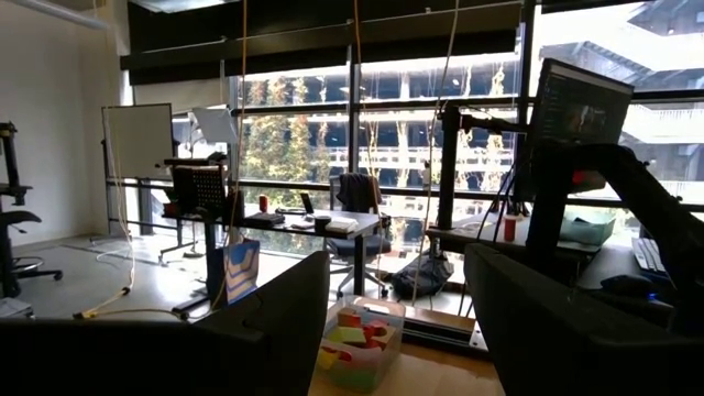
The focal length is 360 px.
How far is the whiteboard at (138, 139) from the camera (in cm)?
359.5
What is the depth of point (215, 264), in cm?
302.0
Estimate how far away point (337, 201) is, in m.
3.50
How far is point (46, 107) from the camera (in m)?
4.15
